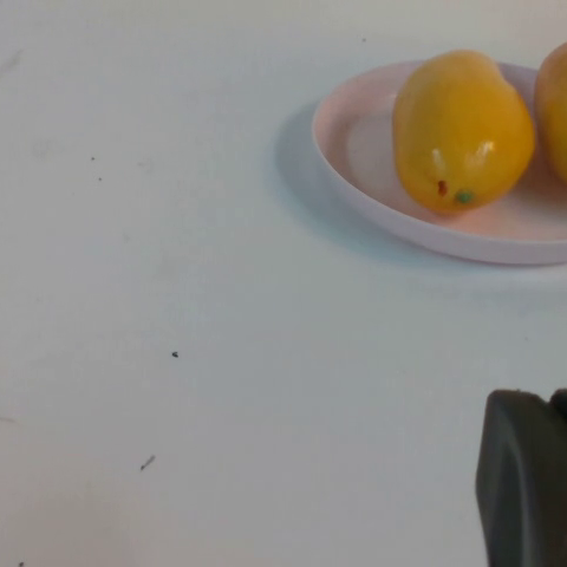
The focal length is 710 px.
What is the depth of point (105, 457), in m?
0.247
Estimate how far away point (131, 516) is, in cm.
23.0
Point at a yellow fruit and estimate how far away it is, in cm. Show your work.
Position in the image: (463, 124)
Edges: (394, 152), (525, 108)
Apparent size = √((525 − 394)² + (152 − 108)²) = 138 px
True size ≈ 6.3 cm
Distance = focal length × true size / apparent size = 710 × 6.3 / 138 = 32.4 cm
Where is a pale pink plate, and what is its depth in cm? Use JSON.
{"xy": [545, 223], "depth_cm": 34.8}
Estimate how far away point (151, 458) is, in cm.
24.7
